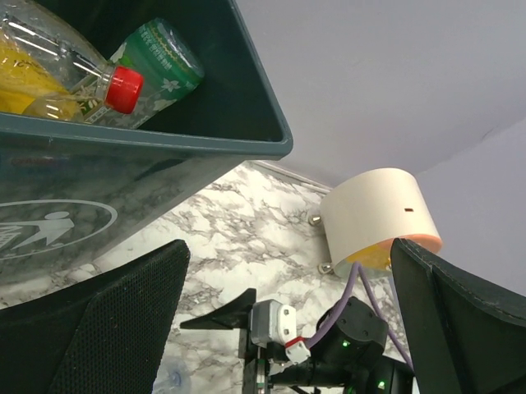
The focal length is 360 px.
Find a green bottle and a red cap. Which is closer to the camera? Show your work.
Green bottle: pixel (153, 52), depth ≈ 28.8 cm
Red cap: pixel (126, 80), depth ≈ 26.1 cm
Compare the depths: 26.1 < 28.8
Answer: red cap
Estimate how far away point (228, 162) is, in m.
0.27
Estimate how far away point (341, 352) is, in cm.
39.2
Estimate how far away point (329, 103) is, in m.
0.73
